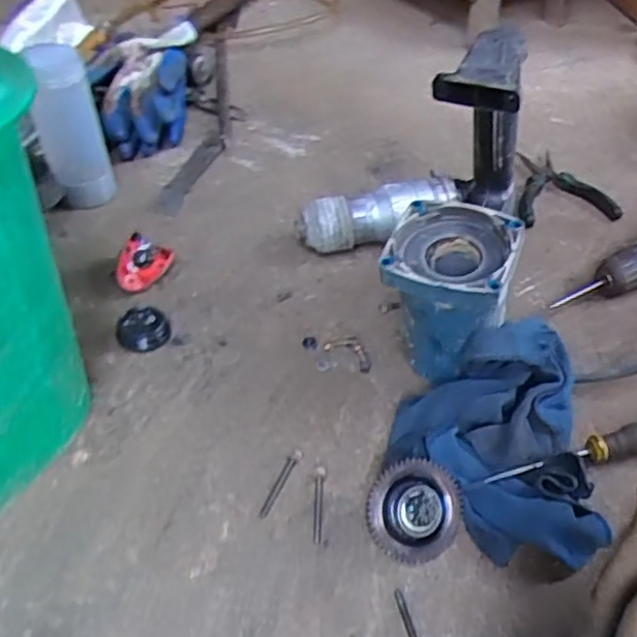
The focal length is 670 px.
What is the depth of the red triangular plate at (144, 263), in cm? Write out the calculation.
Edges: (154, 243), (128, 293)
Physical size ≈ 5.2 cm
Size in pixels = √((154 − 128)² + (293 − 243)²) = 56 px
Distance from the camera = focal length × physical size / size in pixels = 670 × 5.2 / 56 = 62.2 cm
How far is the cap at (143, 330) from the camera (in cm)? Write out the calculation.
Edges: (115, 330), (171, 330)
Physical size ≈ 4.8 cm
Size in pixels = 171 − 115 = 56 px
Distance from the camera = focal length × physical size / size in pixels = 670 × 4.8 / 56 = 57.4 cm
